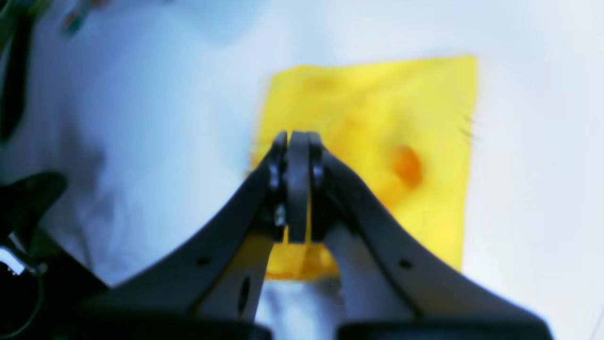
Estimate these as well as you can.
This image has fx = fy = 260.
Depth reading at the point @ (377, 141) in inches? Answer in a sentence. The point @ (377, 141) sits about 9.7 inches away.
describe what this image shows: A dark gripper reaches up from the bottom of the frame in front of a blurry yellow item on a pale surface, with dark objects along the left edge.
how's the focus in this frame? Very blurry
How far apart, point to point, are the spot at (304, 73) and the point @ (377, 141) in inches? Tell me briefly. About 4.3 inches, straight-line.
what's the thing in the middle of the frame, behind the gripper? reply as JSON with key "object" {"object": "blurry bright yellow item, possibly cloth"}
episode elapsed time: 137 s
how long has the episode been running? The episode has been running for 137 s.
